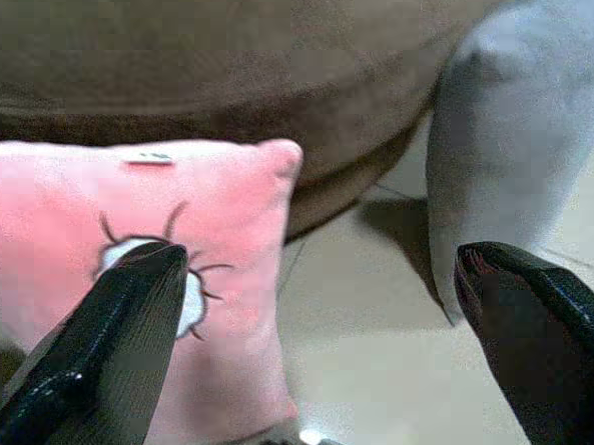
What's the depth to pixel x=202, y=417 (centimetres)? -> 38.2
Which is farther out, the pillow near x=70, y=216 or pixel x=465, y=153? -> pixel x=465, y=153
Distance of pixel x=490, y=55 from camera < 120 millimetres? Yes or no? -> No.
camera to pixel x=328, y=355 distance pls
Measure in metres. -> 0.535
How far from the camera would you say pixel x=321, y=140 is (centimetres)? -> 34.1
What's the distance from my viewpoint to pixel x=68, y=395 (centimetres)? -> 5.5
